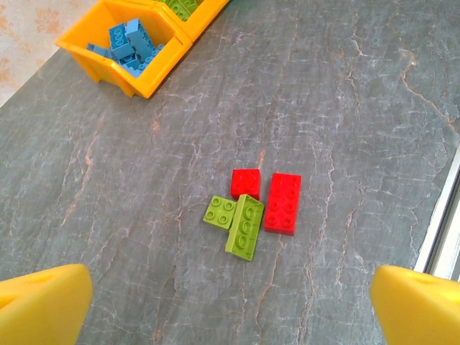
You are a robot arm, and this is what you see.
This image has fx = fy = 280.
Query: quick check: the small lime green brick near [221, 210] left or right of the tool tip
Result: left
Query: Please report the distance between the fingertips and the small red lego near [284, 188]. Measure in centimetres. Roughly is fine.
Result: 22
Query: How far off is the small lime green brick near [221, 210] from whoever took this picture (centimetres)? Roughly is fine.
Result: 31
